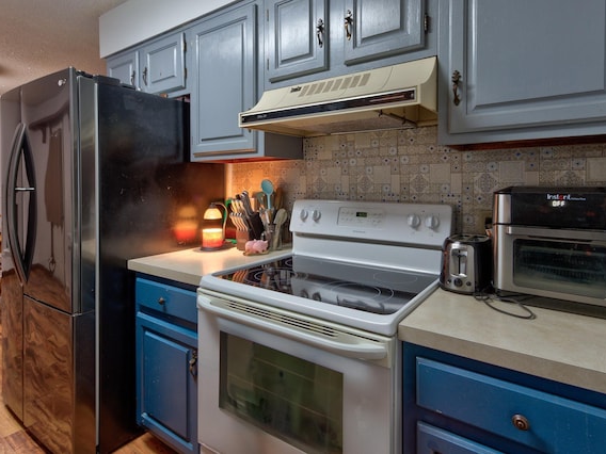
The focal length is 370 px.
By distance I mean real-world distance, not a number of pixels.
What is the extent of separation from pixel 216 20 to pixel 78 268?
4.24ft

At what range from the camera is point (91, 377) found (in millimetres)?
1612

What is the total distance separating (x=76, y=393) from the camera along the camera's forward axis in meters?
1.56

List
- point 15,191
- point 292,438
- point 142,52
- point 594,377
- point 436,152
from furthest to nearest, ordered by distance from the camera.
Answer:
point 142,52 > point 15,191 > point 436,152 > point 292,438 > point 594,377

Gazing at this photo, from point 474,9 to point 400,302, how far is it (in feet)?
3.01

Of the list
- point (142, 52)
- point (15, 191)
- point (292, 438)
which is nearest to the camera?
point (292, 438)

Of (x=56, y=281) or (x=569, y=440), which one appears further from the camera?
(x=56, y=281)

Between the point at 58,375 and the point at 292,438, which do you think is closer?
the point at 292,438

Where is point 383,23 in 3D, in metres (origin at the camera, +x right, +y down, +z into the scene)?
(0.28, -0.71, 1.29)

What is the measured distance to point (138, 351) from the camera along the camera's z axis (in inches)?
67.5

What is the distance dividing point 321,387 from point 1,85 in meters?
4.93

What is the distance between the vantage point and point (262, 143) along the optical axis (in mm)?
1688

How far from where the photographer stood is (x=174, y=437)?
157 centimetres

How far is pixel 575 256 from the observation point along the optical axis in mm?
980

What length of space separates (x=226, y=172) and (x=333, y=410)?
1541 millimetres

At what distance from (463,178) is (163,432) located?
65.0 inches

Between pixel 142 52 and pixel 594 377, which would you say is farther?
pixel 142 52

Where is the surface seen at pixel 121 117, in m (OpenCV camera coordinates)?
(-0.80, -0.48, 1.65)

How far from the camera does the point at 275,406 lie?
1.18 m

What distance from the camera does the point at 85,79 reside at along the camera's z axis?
1.53m

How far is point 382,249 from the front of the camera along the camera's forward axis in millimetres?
1527

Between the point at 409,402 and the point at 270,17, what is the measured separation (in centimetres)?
157

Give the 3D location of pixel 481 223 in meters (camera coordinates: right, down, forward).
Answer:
(0.69, -0.01, 1.41)
